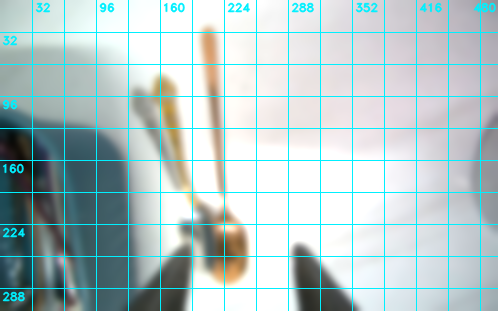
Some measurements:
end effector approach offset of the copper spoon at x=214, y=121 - 9.1 cm
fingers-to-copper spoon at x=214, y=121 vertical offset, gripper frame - up: 4.3 cm
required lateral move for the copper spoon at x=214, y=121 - left
